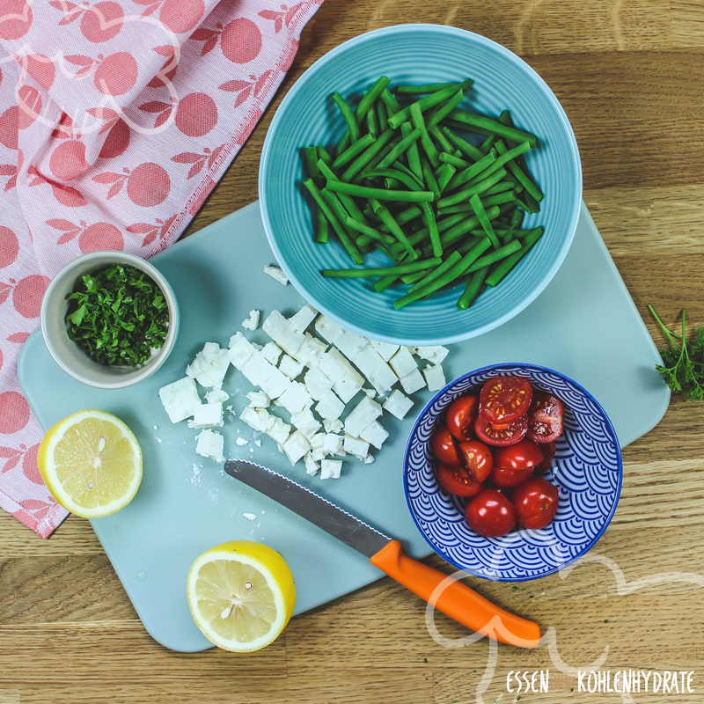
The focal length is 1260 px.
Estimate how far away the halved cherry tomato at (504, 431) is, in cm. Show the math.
Endpoints: (474, 428), (526, 430)
Physical size ≈ 3.0 cm
Size in pixels = √((526 - 474)² + (430 - 428)²) = 52 px
Distance = focal length · physical size / size in pixels = 1260 · 3.0 / 52 = 72.7 cm
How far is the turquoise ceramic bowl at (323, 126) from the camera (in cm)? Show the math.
Endpoints: (258, 182), (581, 182)
Physical size ≈ 18.2 cm
Size in pixels = 581 - 258 = 323 px
Distance = focal length · physical size / size in pixels = 1260 · 18.2 / 323 = 71.0 cm
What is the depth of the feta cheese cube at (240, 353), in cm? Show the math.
Endpoints: (230, 338), (249, 360)
Physical size ≈ 1.7 cm
Size in pixels = √((249 - 230)² + (360 - 338)²) = 29 px
Distance = focal length · physical size / size in pixels = 1260 · 1.7 / 29 = 73.9 cm
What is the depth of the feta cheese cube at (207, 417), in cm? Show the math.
Endpoints: (188, 421), (223, 421)
Physical size ≈ 2.1 cm
Size in pixels = 223 - 188 = 35 px
Distance = focal length · physical size / size in pixels = 1260 · 2.1 / 35 = 75.6 cm
